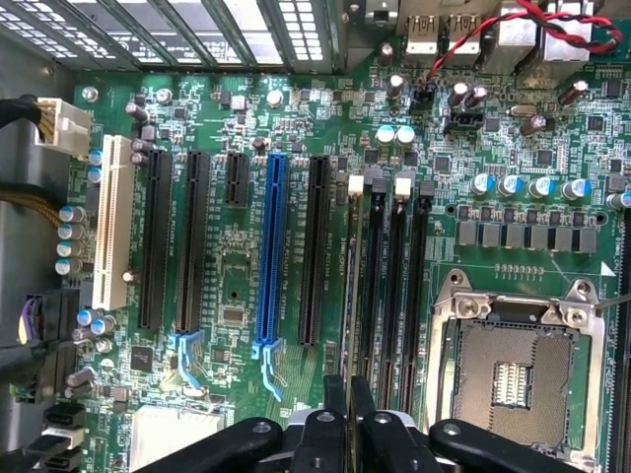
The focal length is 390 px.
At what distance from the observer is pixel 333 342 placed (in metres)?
0.190

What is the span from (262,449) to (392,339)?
0.108 metres

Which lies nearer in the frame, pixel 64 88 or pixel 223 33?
pixel 223 33

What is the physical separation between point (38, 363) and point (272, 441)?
0.395 feet

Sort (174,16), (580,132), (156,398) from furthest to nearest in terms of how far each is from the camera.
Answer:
(156,398), (580,132), (174,16)

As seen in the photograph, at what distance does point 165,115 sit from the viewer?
0.201 m

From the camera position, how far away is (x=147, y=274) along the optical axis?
19.3 cm

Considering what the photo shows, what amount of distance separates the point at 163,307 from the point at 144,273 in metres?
0.021

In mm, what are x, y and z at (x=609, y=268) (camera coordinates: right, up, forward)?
(135, -13, 175)

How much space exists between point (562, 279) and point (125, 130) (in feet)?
0.750

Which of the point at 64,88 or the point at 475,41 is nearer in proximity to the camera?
the point at 475,41

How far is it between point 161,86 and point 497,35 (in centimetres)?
16.1

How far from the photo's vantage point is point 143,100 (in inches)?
7.95

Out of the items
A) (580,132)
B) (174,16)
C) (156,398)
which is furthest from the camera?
(156,398)

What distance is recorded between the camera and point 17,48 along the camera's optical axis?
7.09 inches

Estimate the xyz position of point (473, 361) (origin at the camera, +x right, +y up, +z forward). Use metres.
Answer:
(0.075, -0.056, 0.181)

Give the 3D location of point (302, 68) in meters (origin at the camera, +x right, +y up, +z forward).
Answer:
(-0.006, 0.085, 0.189)

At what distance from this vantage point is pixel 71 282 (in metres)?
0.205

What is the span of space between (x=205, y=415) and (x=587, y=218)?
206 mm

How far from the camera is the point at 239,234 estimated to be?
197mm

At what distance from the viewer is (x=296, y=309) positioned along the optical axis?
0.632 ft

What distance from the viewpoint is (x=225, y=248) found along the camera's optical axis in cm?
19.7
